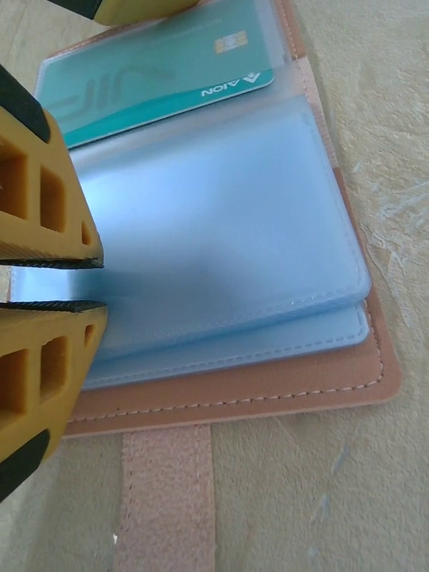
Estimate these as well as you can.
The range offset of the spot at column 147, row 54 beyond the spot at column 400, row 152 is 4 cm.
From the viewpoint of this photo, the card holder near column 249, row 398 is 8 cm away.
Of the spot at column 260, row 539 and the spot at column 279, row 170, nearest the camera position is the spot at column 260, row 539.
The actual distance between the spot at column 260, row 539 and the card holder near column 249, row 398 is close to 3 cm.
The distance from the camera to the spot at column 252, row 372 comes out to 8 cm.
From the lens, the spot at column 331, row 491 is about 7 cm away.
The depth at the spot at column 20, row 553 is 8 cm.
